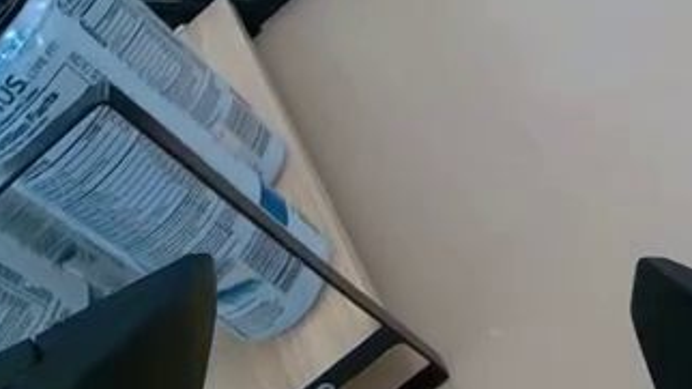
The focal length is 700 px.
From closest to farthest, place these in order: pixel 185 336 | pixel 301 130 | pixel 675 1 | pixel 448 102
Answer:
pixel 185 336, pixel 675 1, pixel 448 102, pixel 301 130

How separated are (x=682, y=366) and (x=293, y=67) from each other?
45.9cm

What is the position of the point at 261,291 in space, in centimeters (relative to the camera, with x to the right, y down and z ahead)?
(-3.2, 3.6, 26.8)

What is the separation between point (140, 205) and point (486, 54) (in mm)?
230

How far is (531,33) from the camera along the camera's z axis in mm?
377

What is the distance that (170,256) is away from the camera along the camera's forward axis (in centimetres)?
24.9

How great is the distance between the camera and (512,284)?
29.0cm

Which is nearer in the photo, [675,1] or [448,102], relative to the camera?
[675,1]

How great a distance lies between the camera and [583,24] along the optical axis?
0.36 metres

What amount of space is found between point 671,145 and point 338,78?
0.812ft

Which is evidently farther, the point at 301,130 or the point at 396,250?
the point at 301,130

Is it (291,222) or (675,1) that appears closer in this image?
(291,222)

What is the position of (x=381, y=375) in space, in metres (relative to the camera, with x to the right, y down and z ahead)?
(0.015, 0.073, 0.286)

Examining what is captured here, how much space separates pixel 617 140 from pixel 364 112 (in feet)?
0.56

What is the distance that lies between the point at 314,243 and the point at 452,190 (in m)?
0.09

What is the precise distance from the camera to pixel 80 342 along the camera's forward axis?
0.07 meters

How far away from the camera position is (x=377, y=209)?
0.37m

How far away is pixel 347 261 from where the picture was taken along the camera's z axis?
292 mm

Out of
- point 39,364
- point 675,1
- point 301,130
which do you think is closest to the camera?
point 39,364

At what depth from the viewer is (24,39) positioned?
0.20 metres

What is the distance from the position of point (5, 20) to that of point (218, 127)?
128 millimetres

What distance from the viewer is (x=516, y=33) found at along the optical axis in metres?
0.39

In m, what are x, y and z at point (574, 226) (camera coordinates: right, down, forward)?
(0.095, 0.013, 0.287)
